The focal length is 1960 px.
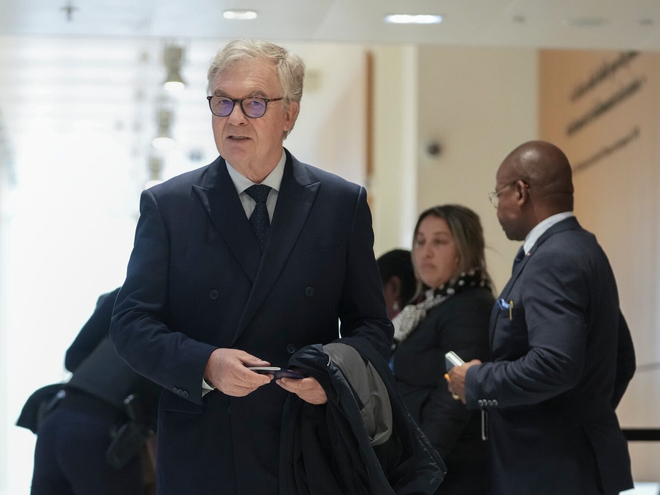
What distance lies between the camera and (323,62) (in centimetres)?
2798

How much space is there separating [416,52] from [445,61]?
0.25 meters

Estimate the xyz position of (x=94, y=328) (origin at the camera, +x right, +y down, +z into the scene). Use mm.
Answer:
(-858, 295, 7137)

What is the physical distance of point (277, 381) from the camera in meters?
4.11

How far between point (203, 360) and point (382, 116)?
15.1 m

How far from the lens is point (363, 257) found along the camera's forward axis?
4.59 meters

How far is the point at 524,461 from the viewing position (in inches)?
232

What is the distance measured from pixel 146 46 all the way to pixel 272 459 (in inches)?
811

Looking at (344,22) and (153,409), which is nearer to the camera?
(153,409)

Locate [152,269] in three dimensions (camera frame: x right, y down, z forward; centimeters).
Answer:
(-39, 5, 436)

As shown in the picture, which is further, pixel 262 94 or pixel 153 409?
pixel 153 409

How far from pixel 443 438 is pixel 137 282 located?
8.77ft

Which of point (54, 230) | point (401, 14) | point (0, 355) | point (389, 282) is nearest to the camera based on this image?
point (389, 282)

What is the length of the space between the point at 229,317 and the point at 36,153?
26905 millimetres

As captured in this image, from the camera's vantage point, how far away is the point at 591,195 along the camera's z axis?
16677 mm

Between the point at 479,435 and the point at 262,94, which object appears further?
the point at 479,435

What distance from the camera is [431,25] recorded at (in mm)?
10568

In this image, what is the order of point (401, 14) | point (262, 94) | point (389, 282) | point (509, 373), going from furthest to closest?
point (401, 14), point (389, 282), point (509, 373), point (262, 94)

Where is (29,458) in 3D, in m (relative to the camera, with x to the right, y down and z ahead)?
(-4.61, 3.23, 30.12)

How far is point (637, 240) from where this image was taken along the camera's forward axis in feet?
47.0

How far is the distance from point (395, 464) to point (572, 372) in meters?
1.35

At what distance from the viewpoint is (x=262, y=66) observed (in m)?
4.40

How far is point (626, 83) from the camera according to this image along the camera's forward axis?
14.9m
